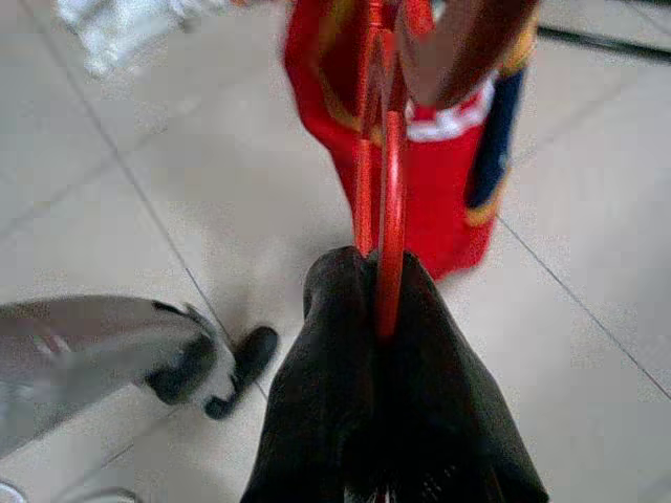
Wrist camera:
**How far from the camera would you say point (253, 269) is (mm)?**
815 mm

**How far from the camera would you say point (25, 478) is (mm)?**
752 mm

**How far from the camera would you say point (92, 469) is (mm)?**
742 mm

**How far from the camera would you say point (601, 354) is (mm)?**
699 mm

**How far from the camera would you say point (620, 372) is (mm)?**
687 mm

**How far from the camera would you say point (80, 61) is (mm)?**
1039 mm

